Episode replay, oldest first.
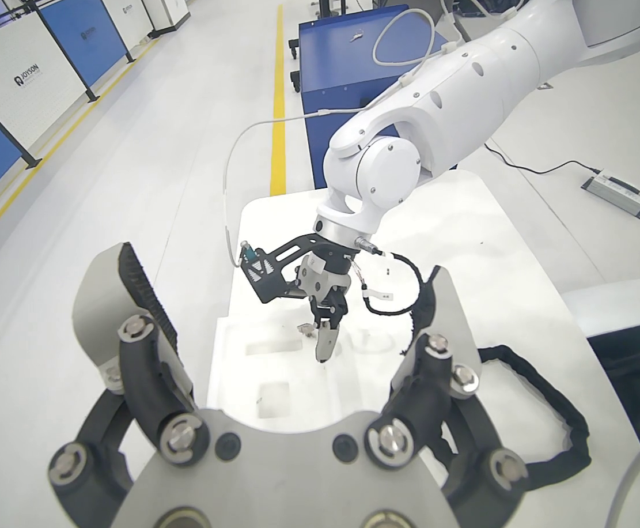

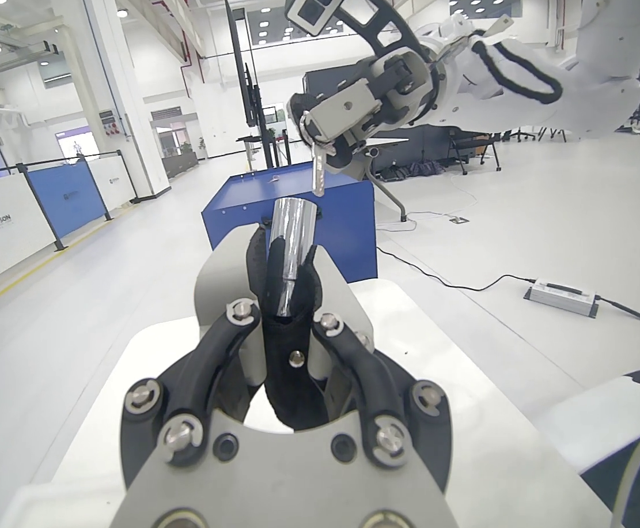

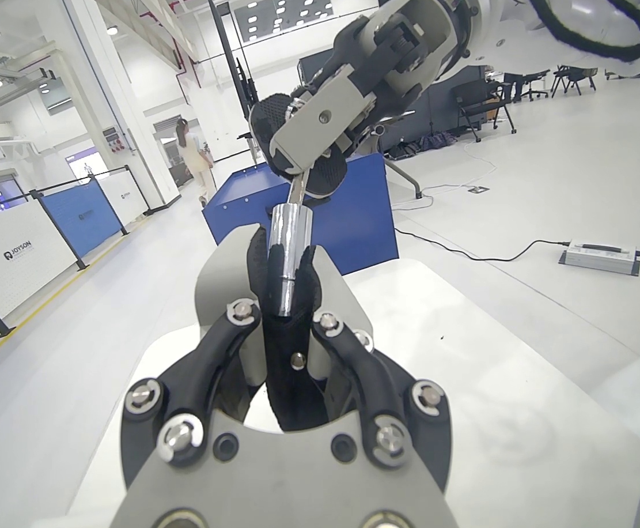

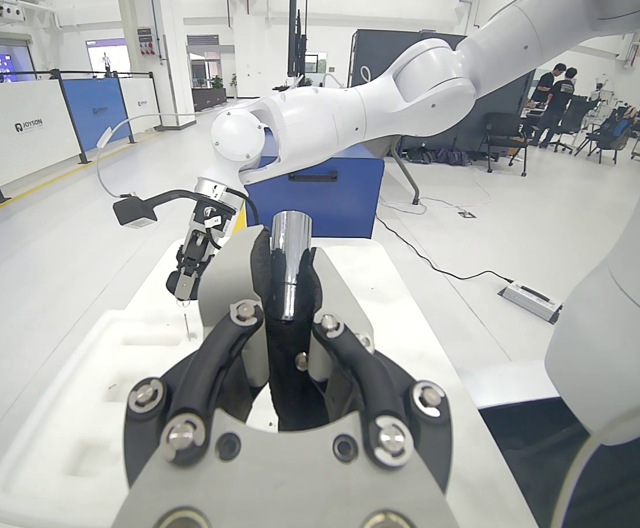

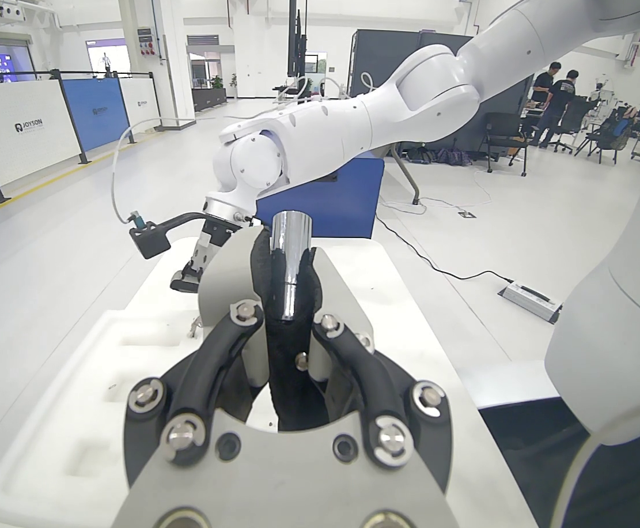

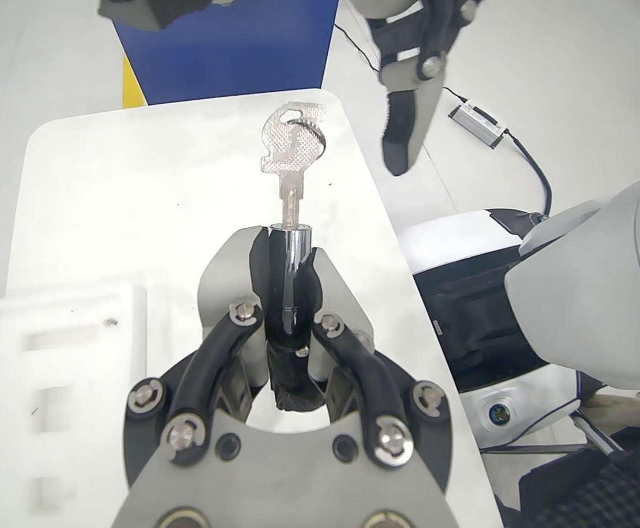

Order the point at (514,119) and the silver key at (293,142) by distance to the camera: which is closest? the silver key at (293,142)
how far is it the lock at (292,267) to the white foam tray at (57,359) around 374 mm
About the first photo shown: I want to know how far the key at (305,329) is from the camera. around 470 mm
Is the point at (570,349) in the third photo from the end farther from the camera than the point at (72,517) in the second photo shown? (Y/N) Y
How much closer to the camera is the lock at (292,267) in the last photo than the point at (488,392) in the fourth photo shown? 642 mm
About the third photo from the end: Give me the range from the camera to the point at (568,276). around 1895 mm
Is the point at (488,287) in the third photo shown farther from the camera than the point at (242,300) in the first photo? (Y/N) Y
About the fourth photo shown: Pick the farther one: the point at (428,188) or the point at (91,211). the point at (428,188)
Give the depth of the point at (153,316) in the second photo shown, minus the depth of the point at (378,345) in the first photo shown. 1205 mm
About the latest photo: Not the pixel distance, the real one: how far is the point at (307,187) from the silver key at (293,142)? around 377 mm
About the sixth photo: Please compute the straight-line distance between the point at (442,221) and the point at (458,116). around 963 mm
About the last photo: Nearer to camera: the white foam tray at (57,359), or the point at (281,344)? the point at (281,344)
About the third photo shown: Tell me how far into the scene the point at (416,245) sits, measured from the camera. around 1885 mm
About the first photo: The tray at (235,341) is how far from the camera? around 465 mm
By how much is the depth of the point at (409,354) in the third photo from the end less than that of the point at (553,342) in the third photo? 560 mm
